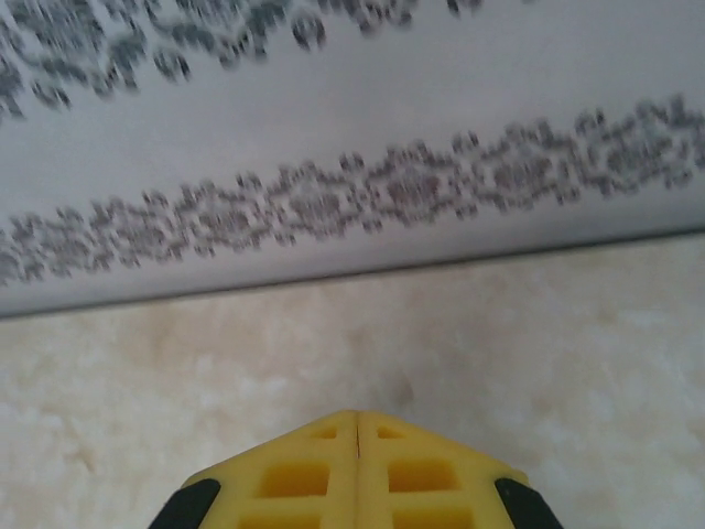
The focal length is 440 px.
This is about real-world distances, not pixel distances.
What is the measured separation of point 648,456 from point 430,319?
0.136 metres

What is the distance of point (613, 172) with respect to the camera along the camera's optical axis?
23.9 centimetres

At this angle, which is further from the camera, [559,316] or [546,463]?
[559,316]

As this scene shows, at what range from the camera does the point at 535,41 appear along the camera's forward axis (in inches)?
6.73

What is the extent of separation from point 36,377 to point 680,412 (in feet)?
1.425

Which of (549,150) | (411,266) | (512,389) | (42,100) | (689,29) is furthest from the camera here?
(411,266)

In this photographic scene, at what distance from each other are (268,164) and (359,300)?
117 millimetres

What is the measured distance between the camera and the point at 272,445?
2.92 inches

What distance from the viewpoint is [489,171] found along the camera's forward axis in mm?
236

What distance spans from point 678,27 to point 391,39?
0.364 ft

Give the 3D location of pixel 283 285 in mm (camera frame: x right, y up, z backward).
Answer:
(-51, -12, -323)

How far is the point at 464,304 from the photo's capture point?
0.284m

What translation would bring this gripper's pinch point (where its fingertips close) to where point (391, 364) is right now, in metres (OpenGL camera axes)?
(0.024, -0.025, -0.183)

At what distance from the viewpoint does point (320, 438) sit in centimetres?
7.9

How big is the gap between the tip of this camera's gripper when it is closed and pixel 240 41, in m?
0.152

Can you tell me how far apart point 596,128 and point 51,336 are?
16.15 inches

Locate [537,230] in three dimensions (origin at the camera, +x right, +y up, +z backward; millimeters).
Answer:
(120, 25, -282)

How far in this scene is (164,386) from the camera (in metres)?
0.305

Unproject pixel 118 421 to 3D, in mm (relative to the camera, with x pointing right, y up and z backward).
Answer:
(-164, -107, -301)

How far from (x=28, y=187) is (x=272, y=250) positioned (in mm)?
144

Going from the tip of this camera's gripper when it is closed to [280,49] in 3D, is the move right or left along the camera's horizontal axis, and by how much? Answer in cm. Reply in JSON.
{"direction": "left", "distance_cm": 2.9}

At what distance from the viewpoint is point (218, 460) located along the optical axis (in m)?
0.273

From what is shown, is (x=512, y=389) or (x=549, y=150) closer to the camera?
(x=549, y=150)

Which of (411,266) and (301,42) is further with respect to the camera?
(411,266)

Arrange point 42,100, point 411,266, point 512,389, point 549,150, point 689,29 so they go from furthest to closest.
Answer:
point 411,266 > point 512,389 > point 549,150 > point 42,100 > point 689,29

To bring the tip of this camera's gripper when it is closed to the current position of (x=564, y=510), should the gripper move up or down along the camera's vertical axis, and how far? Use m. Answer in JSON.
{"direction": "down", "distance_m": 0.089}

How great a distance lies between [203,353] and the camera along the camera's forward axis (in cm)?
31.0
